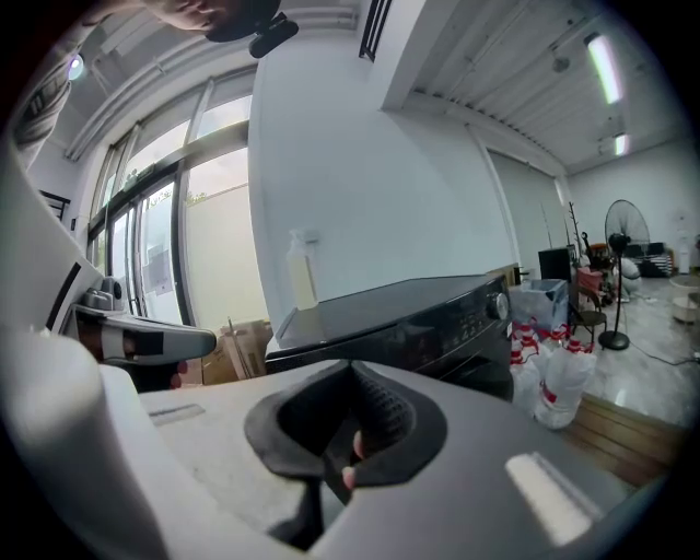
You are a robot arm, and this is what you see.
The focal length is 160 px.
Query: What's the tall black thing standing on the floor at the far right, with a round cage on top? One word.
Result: Fan
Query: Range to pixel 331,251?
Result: It's roughly 1.022 m from the lens.
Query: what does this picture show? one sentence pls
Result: A wrist or gripper camera view of a white-walled room, with a dark appliance with a control panel in front of the gripper and windows to the left.
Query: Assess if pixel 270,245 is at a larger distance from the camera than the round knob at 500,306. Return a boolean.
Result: True
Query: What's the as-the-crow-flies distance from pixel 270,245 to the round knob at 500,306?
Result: ~1.113 m
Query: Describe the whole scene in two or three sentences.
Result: A fisheye view looks past a grey and white gripper with black padded jaws toward a dark front-loading style appliance with a spray bottle on top, set against a white wall. Tall windows and some cardboard are on the left. On the right, a room with a shiny floor holds a standing fan, clear plastic bottles with red caps and assorted clutter.
